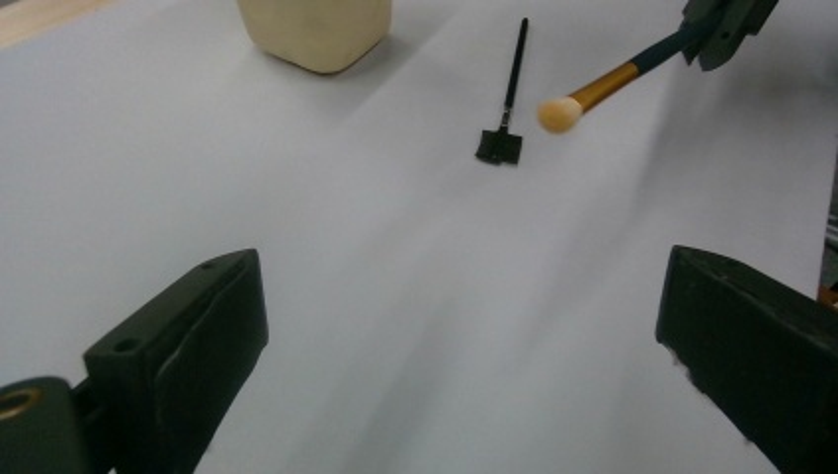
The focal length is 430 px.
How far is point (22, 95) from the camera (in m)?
0.262
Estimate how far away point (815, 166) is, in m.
0.266
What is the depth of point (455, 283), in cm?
20.5
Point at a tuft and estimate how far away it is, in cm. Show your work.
Location: (560, 113)
Edge pixels: (538, 115), (580, 115)
Apparent span = 580 − 538 = 42 px
True span ≈ 1.3 cm
Depth = focal length × true span / apparent span = 430 × 1.3 / 42 = 13.3 cm
